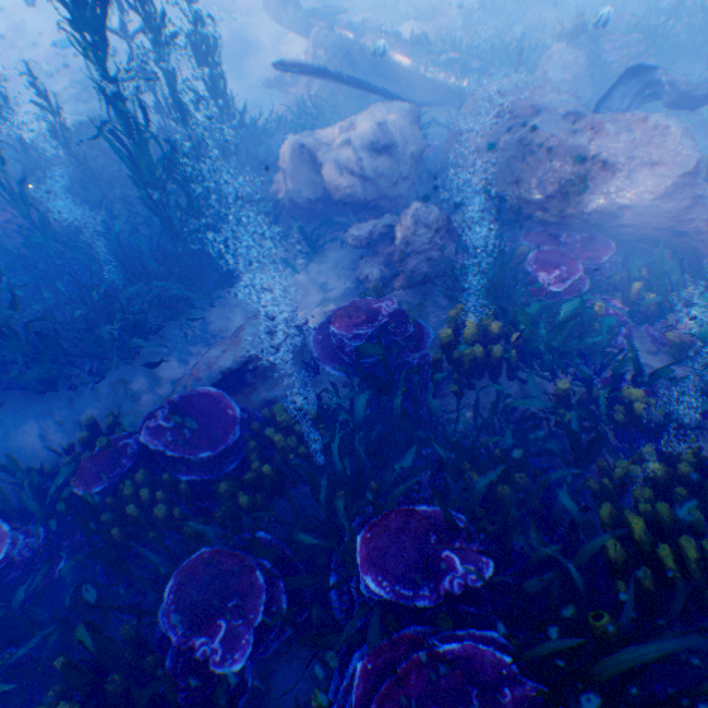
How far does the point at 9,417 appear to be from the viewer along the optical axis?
744cm

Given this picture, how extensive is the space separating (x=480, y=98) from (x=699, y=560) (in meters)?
9.88

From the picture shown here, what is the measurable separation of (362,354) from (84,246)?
7.17 m

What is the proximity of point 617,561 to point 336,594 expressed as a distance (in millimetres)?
2549

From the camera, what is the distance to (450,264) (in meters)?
7.75

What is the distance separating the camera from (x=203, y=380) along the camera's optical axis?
7.31 meters

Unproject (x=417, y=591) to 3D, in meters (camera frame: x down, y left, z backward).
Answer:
(1.88, -0.52, -3.99)

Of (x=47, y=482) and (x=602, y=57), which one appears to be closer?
(x=47, y=482)

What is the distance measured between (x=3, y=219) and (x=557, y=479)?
38.1ft

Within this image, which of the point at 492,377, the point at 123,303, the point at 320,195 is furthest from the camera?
the point at 320,195

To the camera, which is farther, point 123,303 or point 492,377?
point 123,303

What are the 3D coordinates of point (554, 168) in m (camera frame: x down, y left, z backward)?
(-3.32, -3.58, -8.23)

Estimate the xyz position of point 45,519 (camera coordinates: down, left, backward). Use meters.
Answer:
(1.92, 3.61, -5.93)

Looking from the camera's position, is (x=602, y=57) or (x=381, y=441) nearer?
(x=381, y=441)

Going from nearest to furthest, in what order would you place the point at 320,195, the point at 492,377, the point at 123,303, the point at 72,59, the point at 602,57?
the point at 492,377
the point at 123,303
the point at 320,195
the point at 602,57
the point at 72,59

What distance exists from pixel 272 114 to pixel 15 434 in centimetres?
1149

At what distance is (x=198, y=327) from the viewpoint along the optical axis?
8792 millimetres

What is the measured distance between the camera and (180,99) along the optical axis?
891 centimetres

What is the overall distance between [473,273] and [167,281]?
211 inches

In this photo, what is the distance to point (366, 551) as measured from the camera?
4.28m

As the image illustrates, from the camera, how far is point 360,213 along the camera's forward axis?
33.2ft

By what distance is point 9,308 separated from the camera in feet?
21.3

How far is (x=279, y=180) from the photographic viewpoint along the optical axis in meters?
11.1
